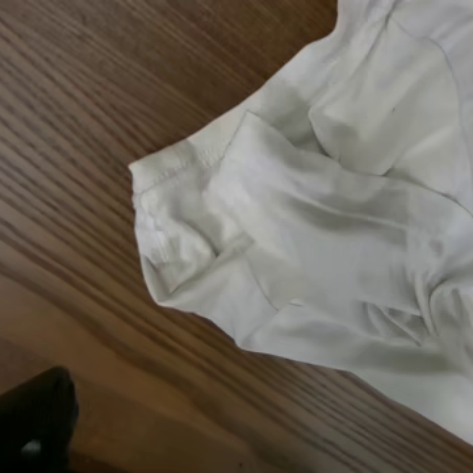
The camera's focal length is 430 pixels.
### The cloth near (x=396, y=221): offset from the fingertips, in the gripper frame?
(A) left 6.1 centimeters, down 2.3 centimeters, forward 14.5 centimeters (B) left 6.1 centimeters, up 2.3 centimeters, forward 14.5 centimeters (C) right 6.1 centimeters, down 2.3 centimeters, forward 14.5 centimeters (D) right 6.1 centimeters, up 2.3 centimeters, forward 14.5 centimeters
C

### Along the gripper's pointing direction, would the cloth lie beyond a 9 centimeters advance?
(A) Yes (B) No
A

